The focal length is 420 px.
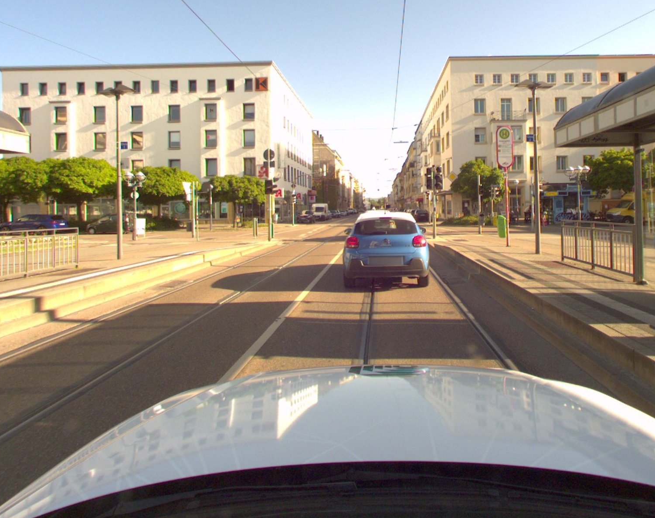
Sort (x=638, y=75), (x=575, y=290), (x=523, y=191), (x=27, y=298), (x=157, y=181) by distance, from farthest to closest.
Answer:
(x=523, y=191)
(x=157, y=181)
(x=27, y=298)
(x=575, y=290)
(x=638, y=75)

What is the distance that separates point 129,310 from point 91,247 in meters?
16.6

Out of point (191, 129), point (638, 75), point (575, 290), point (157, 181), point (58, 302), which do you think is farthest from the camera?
point (191, 129)

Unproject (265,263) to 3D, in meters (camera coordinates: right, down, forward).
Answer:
(-1.70, 0.07, 12.61)

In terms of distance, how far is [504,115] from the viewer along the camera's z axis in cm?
4229

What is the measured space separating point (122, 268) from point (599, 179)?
3803 cm

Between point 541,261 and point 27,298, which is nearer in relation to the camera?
point 27,298

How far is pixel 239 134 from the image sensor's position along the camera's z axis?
4714cm

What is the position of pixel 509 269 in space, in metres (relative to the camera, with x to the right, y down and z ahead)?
(3.42, 0.20, 7.63)

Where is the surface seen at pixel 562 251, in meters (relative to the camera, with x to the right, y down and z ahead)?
(5.45, -0.16, 9.21)

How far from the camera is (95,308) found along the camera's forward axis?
7.36 m

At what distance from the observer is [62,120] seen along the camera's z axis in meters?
52.7

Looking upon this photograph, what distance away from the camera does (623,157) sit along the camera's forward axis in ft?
109

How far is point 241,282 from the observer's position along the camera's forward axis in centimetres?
935

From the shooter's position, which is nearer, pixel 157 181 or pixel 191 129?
pixel 157 181

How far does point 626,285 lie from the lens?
19.7ft

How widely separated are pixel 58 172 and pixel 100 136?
16195mm

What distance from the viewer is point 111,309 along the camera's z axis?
24.3 ft

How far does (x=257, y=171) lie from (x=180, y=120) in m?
10.2

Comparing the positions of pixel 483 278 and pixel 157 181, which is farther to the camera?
pixel 157 181

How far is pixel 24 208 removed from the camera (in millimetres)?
51399

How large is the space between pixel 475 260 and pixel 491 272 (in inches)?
54.3

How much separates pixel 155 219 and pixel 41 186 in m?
8.76
